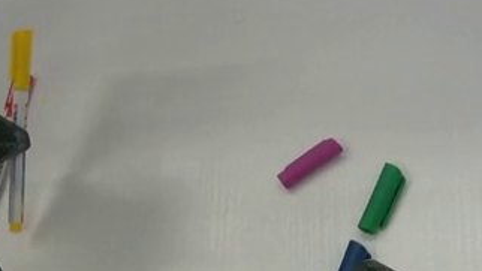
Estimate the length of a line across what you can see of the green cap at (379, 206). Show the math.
Actual size ≈ 4.3 cm
Edge pixels: (367, 234), (397, 167)
Size in pixels = sqrt((397 - 367)^2 + (234 - 167)^2) = 73 px
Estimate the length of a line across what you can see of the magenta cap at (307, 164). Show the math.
Actual size ≈ 4.3 cm
Edge pixels: (280, 184), (339, 142)
Size in pixels = sqrt((339 - 280)^2 + (184 - 142)^2) = 72 px
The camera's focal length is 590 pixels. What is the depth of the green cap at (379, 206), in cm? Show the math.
Depth = focal length * actual size / size in pixels = 590 * 4.3 / 73 = 34.8 cm
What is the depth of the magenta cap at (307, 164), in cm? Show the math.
Depth = focal length * actual size / size in pixels = 590 * 4.3 / 72 = 35.2 cm
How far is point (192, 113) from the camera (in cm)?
41.6
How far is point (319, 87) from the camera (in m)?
0.386
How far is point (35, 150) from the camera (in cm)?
45.9
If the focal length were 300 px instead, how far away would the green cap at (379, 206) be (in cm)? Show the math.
Depth = focal length * actual size / size in pixels = 300 * 4.3 / 73 = 17.7 cm
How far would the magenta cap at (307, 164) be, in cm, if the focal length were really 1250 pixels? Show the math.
Depth = focal length * actual size / size in pixels = 1250 * 4.3 / 72 = 74.7 cm
